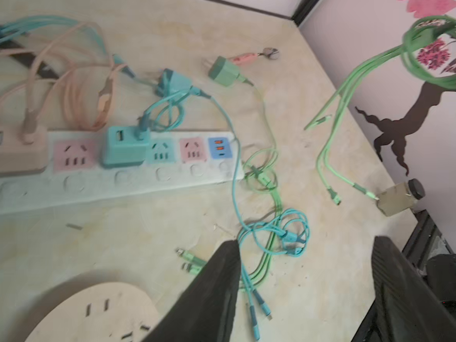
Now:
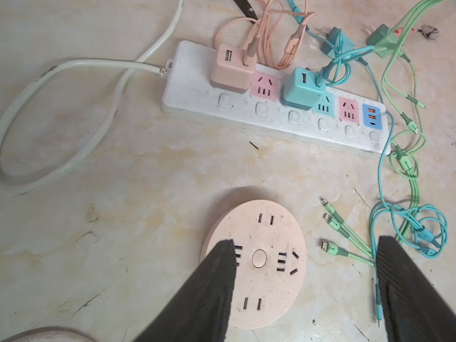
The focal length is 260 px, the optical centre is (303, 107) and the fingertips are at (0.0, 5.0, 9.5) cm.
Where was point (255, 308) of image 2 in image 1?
out of view
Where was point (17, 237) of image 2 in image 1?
out of view
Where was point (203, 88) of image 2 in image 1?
out of view
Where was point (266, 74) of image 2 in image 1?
[77, 140]
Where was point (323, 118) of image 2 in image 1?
[162, 167]
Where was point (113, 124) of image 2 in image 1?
out of view
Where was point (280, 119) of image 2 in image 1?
[104, 186]
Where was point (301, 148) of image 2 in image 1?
[143, 206]
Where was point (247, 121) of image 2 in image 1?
[52, 204]
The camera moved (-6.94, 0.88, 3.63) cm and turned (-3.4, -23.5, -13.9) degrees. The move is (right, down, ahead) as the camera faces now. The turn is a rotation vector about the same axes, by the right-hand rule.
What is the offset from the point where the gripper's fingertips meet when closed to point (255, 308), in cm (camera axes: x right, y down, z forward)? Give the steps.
Match in image 1: out of view, so can't triangulate
Depth by eye ≈ 23.0 cm
Right of the camera ≈ -4.3 cm
Down from the camera ≈ 16.7 cm
From the fingertips = (right, down, depth) − fingertips = (-4.3, 16.7, 23.0) − (0.0, 5.0, 9.5) = (-4.3, 11.7, 13.5) cm
Would the fingertips close on that exact spot? no
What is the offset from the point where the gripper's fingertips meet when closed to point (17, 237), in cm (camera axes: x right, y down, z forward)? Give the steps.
Match in image 1: out of view, so can't triangulate
Depth by eye ≈ 20.1 cm
Right of the camera ≈ -22.1 cm
Down from the camera ≈ 9.4 cm
From the fingertips = (right, down, depth) − fingertips = (-22.1, 9.4, 20.1) − (0.0, 5.0, 9.5) = (-22.1, 4.4, 10.6) cm
Would the fingertips close on that exact spot? no
